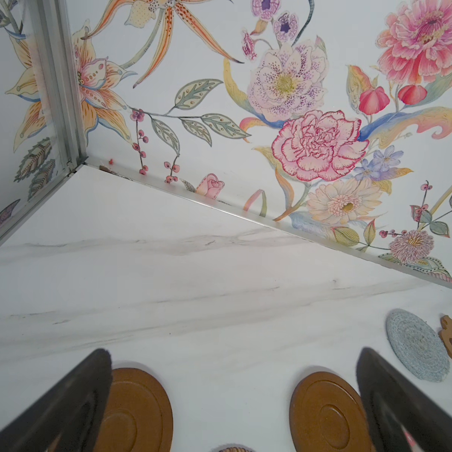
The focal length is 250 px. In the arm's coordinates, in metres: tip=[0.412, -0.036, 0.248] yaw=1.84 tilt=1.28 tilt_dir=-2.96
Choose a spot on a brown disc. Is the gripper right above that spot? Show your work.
Brown disc: at (329, 426)
Spot straight below the gripper: below the image
Gap right in the image ≈ 0.186 m
Gap up in the image ≈ 0.024 m
Image right, in the arm's axes = (cos(yaw), sin(yaw)) = (cos(1.84), sin(1.84)) = (-0.266, 0.964)
Image up, in the arm's axes = (-sin(yaw), cos(yaw)) = (-0.964, -0.266)
Move = gap right × image right + gap up × image up = 0.186 × (-0.266, 0.964) + 0.024 × (-0.964, -0.266) = (-0.073, 0.173) m
Goal = tip + move = (0.412, -0.036) + (-0.073, 0.173) = (0.339, 0.137) m
Distance to move = √((-0.073)² + 0.173²) = 0.188 m
Lined up (within 0.02 m)? 0.188 ≥ 0.02, so no
